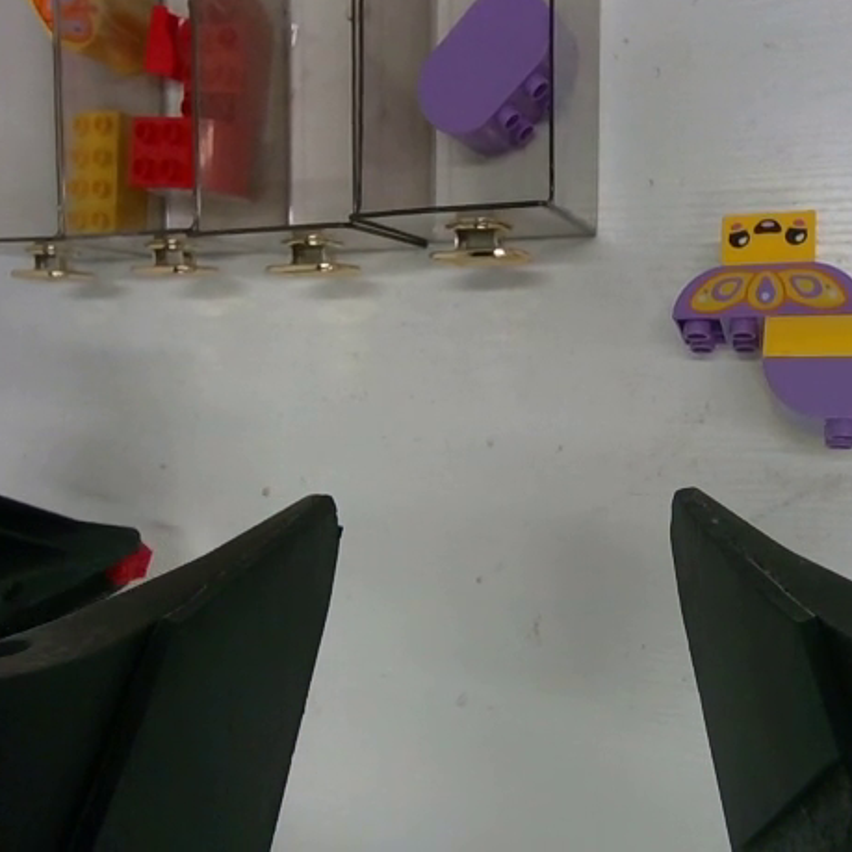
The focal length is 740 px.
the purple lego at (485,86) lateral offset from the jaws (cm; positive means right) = -1.1
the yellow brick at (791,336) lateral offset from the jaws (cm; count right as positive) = 8.8
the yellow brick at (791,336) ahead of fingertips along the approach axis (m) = 0.084
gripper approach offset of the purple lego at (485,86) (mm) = 199
